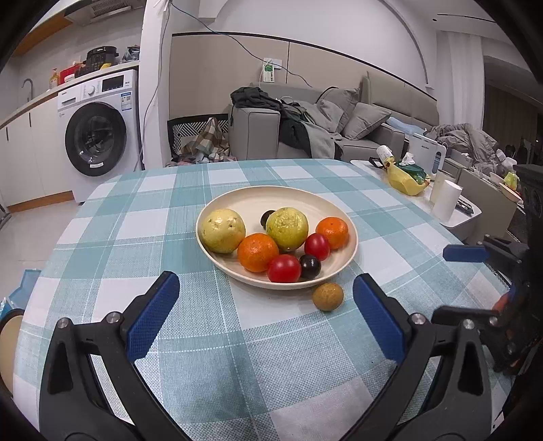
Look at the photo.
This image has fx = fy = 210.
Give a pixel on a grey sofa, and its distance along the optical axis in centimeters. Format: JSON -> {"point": [339, 126], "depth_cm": 161.1}
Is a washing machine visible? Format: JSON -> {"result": true}
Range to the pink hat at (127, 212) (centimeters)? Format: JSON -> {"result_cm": null}
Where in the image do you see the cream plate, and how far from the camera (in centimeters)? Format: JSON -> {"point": [258, 200], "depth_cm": 38.1}
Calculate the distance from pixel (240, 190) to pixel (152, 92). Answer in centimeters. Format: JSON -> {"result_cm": 123.9}
